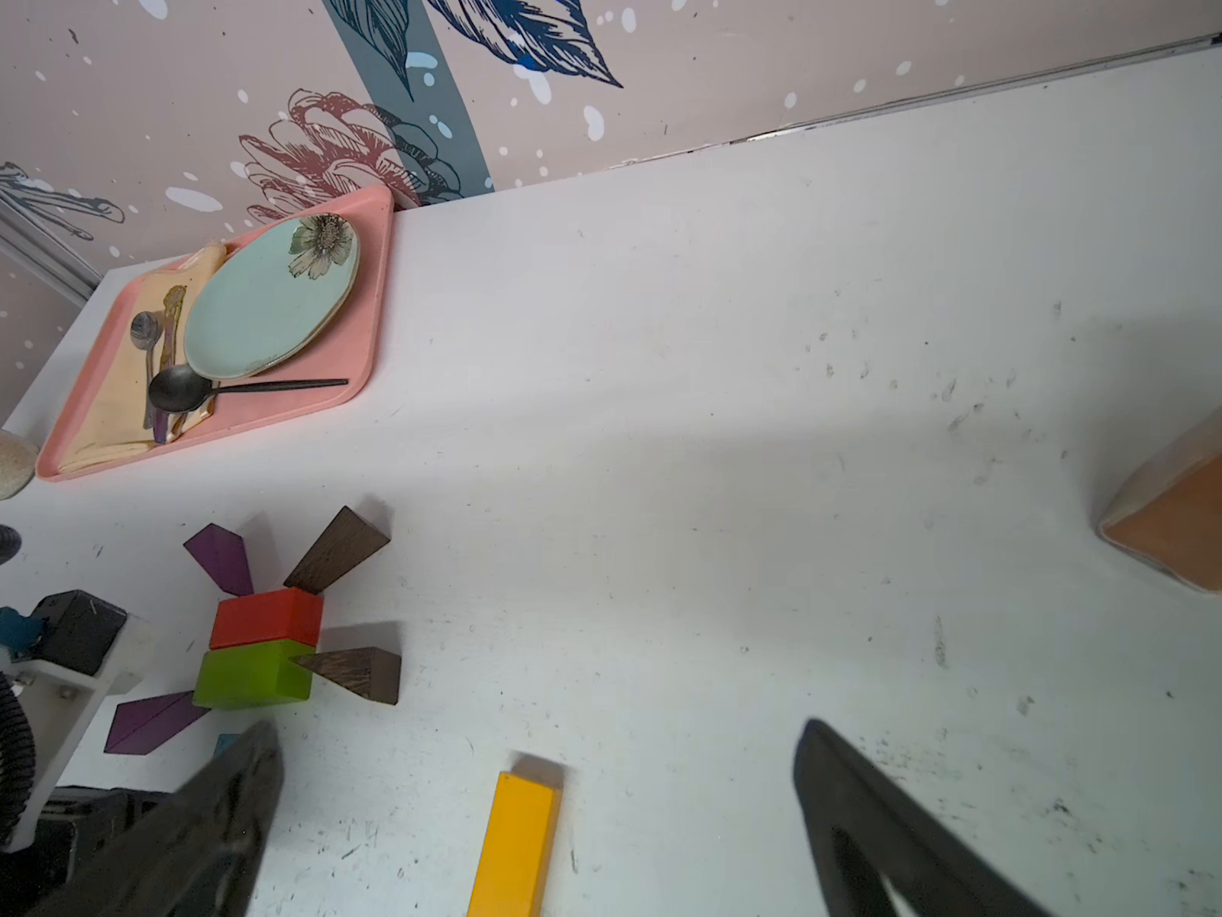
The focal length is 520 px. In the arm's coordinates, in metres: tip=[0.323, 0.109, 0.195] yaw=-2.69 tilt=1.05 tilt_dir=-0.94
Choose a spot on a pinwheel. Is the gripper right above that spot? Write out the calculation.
Pinwheel: pixel (265, 646)
Going straight down, the gripper lands at: (652, 781)
Error right in the image ~ -0.220 m
Error up in the image ~ 0.064 m
Image right, in the arm's axes = (cos(yaw), sin(yaw)) = (cos(-2.69), sin(-2.69)) = (-0.900, -0.436)
Image up, in the arm's axes = (-sin(yaw), cos(yaw)) = (0.436, -0.900)
Move = error right * image right + error up * image up = -0.220 * (-0.900, -0.436) + 0.064 * (0.436, -0.900) = (0.226, 0.038) m
New position = tip + move = (0.323, 0.109) + (0.226, 0.038) = (0.549, 0.147) m
Distance to move = sqrt(0.226**2 + 0.038**2) = 0.229 m
Lined up (within 0.02 m)? 0.229 >= 0.02, so no
